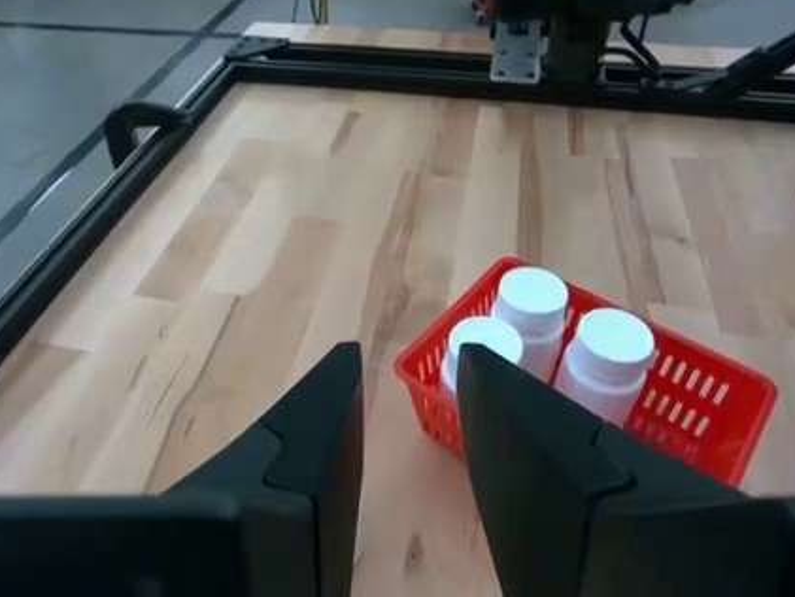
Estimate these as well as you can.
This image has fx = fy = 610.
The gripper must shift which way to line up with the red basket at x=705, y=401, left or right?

Right.

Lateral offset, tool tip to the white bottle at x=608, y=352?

10.9 cm to the right.

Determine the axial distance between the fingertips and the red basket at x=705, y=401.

17.3 cm.

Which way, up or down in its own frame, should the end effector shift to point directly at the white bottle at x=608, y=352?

Down.

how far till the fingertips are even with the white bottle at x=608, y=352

16.0 cm.

